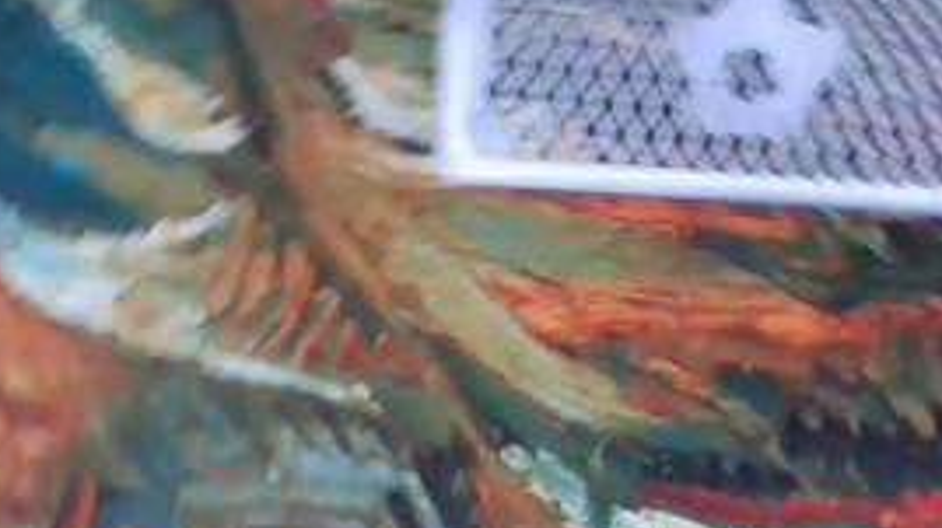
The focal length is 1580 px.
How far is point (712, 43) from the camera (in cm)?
32.2
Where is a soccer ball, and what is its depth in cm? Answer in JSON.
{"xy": [761, 47], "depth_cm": 32.2}
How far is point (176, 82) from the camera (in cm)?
32.7
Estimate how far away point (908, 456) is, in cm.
33.8
